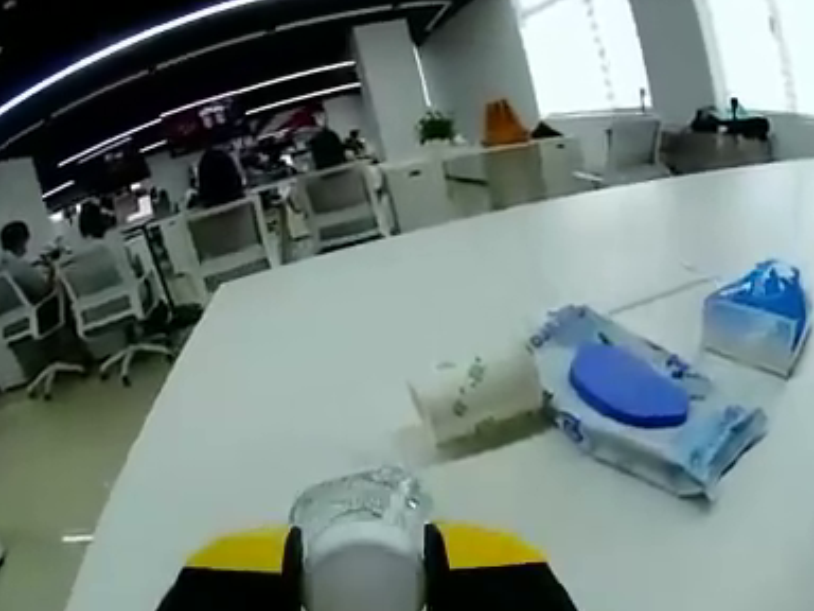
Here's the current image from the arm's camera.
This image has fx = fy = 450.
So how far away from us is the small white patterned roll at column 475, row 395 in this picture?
306 millimeters

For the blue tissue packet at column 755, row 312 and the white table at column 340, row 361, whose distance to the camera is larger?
the white table

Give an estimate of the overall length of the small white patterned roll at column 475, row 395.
90 millimeters

